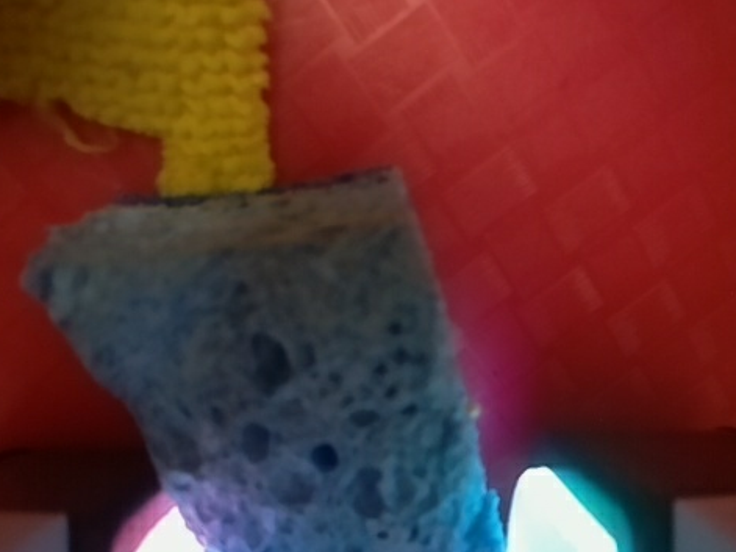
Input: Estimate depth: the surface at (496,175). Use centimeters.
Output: 6.5 cm
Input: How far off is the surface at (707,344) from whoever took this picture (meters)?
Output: 0.077 m
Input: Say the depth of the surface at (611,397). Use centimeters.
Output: 7.7 cm
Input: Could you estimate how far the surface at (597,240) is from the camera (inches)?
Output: 2.7 in
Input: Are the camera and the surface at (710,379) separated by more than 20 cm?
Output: no
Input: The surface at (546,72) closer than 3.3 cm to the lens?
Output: no
